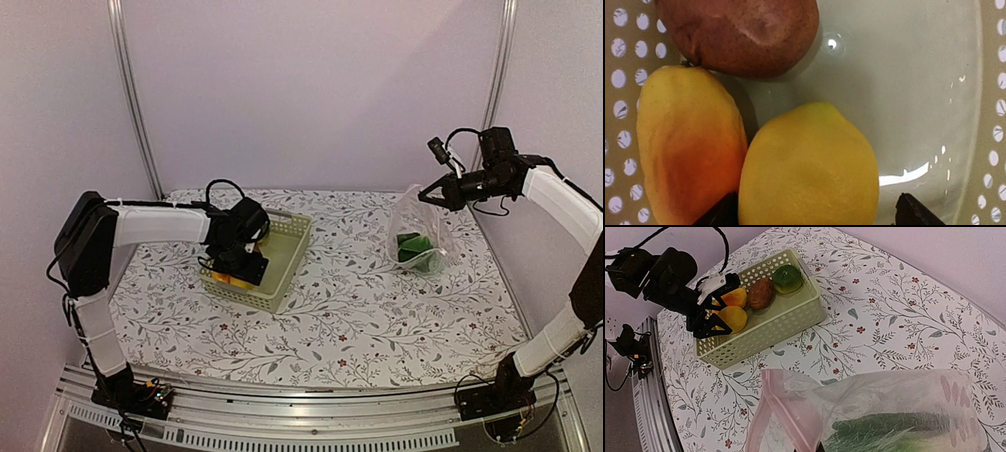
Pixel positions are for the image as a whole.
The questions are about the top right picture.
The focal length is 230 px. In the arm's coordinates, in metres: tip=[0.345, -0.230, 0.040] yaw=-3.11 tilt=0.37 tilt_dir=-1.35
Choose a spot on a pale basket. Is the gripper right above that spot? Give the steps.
Pale basket: pixel (1000, 101)
Going straight down, the gripper lands at: (818, 207)
Offset right in the picture ≈ 0.099 m
Offset up in the picture ≈ 0.046 m
Picture right, in the arm's axes = (cos(yaw), sin(yaw)) = (cos(-3.11), sin(-3.11)) = (-1.000, -0.032)
Picture up, in the arm's axes = (-sin(yaw), cos(yaw)) = (0.032, -1.000)
Move = offset right × picture right + offset up × picture up = 0.099 × (-1.000, -0.032) + 0.046 × (0.032, -1.000) = (-0.098, -0.049) m
Target = tip + move = (0.345, -0.230) + (-0.098, -0.049) = (0.247, -0.279) m
Length of the move = √((-0.098)² + (-0.049)²) = 0.110 m
Lined up (within 0.02 m)? 0.110 ≥ 0.02, so no
